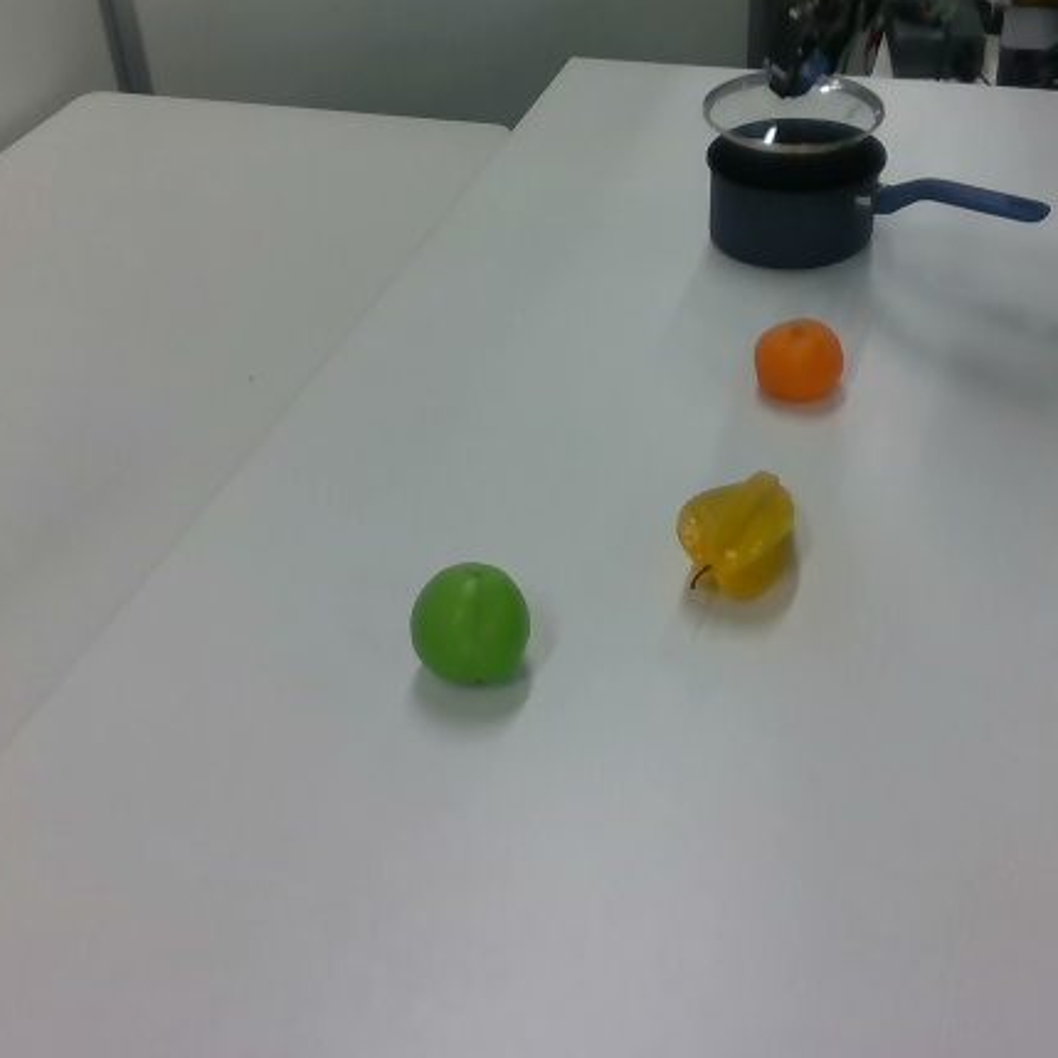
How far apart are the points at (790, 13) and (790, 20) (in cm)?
0.6
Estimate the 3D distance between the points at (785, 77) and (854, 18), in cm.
7.8
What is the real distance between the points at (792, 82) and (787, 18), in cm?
8.4
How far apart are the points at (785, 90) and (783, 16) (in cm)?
9.3
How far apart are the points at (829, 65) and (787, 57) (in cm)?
10.8
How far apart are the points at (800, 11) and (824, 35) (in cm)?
4.2
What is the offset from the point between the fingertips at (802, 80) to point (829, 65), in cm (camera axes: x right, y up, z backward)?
2.7, 1.6, -0.7
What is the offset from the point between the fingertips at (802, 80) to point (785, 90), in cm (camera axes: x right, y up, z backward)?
-2.2, -1.6, 2.8
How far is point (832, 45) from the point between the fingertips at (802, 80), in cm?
4.1
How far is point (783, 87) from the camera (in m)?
1.382
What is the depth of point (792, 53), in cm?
132.7
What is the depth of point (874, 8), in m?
1.381
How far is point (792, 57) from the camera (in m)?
1.334
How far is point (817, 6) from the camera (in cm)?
131.1
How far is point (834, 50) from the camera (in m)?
1.410
